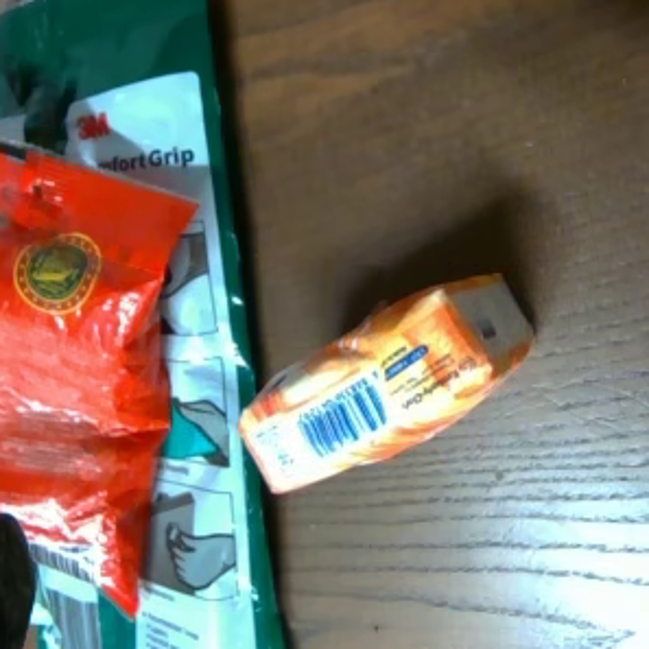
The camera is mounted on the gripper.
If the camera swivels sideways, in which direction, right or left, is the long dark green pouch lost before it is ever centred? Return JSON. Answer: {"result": "right"}
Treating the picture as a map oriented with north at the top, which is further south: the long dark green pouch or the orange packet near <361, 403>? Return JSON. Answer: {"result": "the orange packet"}
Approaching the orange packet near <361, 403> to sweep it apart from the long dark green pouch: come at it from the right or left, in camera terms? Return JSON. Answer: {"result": "left"}
